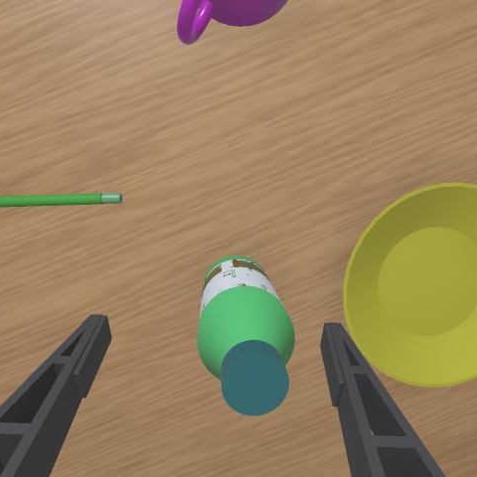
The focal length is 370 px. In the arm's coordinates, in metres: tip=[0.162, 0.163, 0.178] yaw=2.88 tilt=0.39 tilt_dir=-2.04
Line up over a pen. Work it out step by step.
Pen: at (25, 201)
Going straight down, the gripper lands at: (215, 254)
Gap right in the picture ≈ -0.143 m
Gap up in the picture ≈ 0.040 m
Picture right, in the arm's axes = (cos(yaw), sin(yaw)) = (cos(2.88), sin(2.88)) = (-0.966, 0.259)
Picture up, in the arm's axes = (-sin(yaw), cos(yaw)) = (-0.259, -0.966)
Move = gap right × picture right + gap up × picture up = -0.143 × (-0.966, 0.259) + 0.040 × (-0.259, -0.966) = (0.128, -0.076) m
Goal = tip + move = (0.162, 0.163) + (0.128, -0.076) = (0.290, 0.087) m
Distance to move = √(0.128² + (-0.076)²) = 0.149 m
Lined up before moving (within 0.02 m)? 0.149 ≥ 0.02, so no
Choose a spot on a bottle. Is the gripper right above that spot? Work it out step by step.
Bottle: at (244, 336)
Going straight down, the gripper lands at: (215, 254)
Gap right in the picture ≈ 0.014 m
Gap up in the picture ≈ -0.014 m
Picture right, in the arm's axes = (cos(yaw), sin(yaw)) = (cos(2.88), sin(2.88)) = (-0.966, 0.259)
Picture up, in the arm's axes = (-sin(yaw), cos(yaw)) = (-0.259, -0.966)
Move = gap right × picture right + gap up × picture up = 0.014 × (-0.966, 0.259) + (-0.014) × (-0.259, -0.966) = (-0.010, 0.017) m
Goal = tip + move = (0.162, 0.163) + (-0.010, 0.017) = (0.152, 0.180) m
Distance to move = √((-0.010)² + 0.017²) = 0.01972 m
Lined up (within 0.02 m)? 0.01972 < 0.02, so yes
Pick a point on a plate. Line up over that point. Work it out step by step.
Plate: at (444, 284)
Going straight down, the gripper lands at: (215, 254)
Gap right in the picture ≈ 0.198 m
Gap up in the picture ≈ -0.021 m
Picture right, in the arm's axes = (cos(yaw), sin(yaw)) = (cos(2.88), sin(2.88)) = (-0.966, 0.259)
Picture up, in the arm's axes = (-sin(yaw), cos(yaw)) = (-0.259, -0.966)
Move = gap right × picture right + gap up × picture up = 0.198 × (-0.966, 0.259) + (-0.021) × (-0.259, -0.966) = (-0.186, 0.072) m
Goal = tip + move = (0.162, 0.163) + (-0.186, 0.072) = (-0.024, 0.235) m
Distance to move = √((-0.186)² + 0.072²) = 0.199 m
Lined up before moving (within 0.02 m)? 0.199 ≥ 0.02, so no
